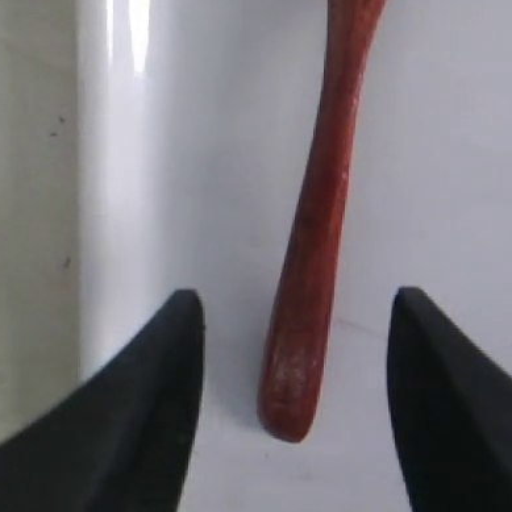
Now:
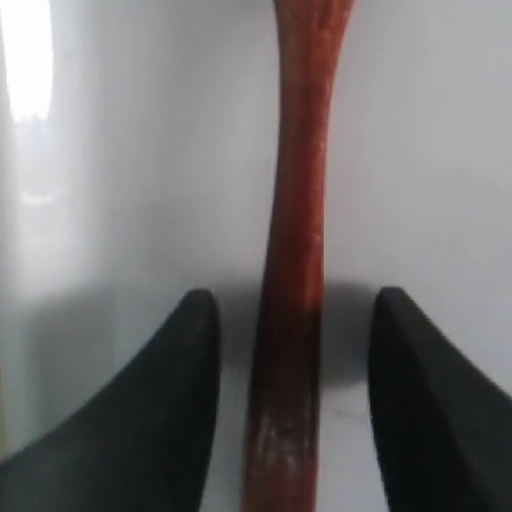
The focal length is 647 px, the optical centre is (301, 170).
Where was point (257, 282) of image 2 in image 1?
[290, 212]
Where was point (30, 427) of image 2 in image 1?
[95, 314]
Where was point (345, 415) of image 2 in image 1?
[351, 324]
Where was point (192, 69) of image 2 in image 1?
[256, 34]
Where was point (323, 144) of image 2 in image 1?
[357, 103]
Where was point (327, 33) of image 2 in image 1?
[367, 13]
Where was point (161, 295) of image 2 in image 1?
[211, 216]
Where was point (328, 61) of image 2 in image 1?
[368, 37]
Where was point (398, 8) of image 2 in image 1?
[426, 0]
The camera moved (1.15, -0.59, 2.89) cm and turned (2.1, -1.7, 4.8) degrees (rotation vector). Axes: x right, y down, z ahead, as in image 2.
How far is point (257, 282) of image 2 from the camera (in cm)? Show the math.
In image 1: (290, 212)
Lens distortion: small
With the camera's turn undone = (290, 212) rotated by (-2.1, 1.7, -4.8) degrees = (314, 236)
Shift in x = 314 - 257 = 57 px
Pixels from centre = 314 - 301 = 13 px
Depth = (focal length · move right - pixels from centre · move ahead) / shift = (647 · 1.15 - 13 · 2.89) / 57 = (744.05 - 37.57) / 57 = 706.48 / 57 = 12.4 cm
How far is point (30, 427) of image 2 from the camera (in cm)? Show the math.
In image 1: (95, 314)
Lens distortion: small
With the camera's turn undone = (95, 314) rotated by (-2.1, 1.7, -4.8) degrees = (128, 354)
Shift in x = 128 - 30 = 98 px
Pixels from centre = 128 - 301 = -173 px
Depth = (focal length · move right - pixels from centre · move ahead) / shift = (647 · 1.15 - (-173) · 2.89) / 98 = (744.05 - (-499.97)) / 98 = 1244.02 / 98 = 12.7 cm
